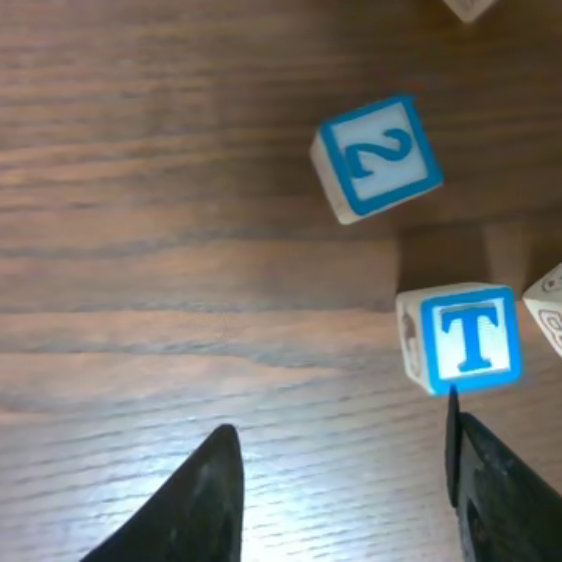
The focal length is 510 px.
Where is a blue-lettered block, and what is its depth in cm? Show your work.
Location: (458, 328)
Edge pixels: (452, 286), (467, 390)
Apparent size = √((467 − 452)² + (390 − 286)²) = 105 px
Physical size ≈ 3.2 cm
Depth = focal length × physical size / apparent size = 510 × 3.2 / 105 = 15.5 cm
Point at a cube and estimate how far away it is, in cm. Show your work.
Location: (372, 153)
Edge pixels: (353, 111), (393, 205)
Apparent size = √((393 − 353)² + (205 − 111)²) = 102 px
Physical size ≈ 3.0 cm
Depth = focal length × physical size / apparent size = 510 × 3.0 / 102 = 15.0 cm
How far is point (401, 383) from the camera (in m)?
0.183
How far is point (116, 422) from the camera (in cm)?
17.3
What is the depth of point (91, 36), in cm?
16.8
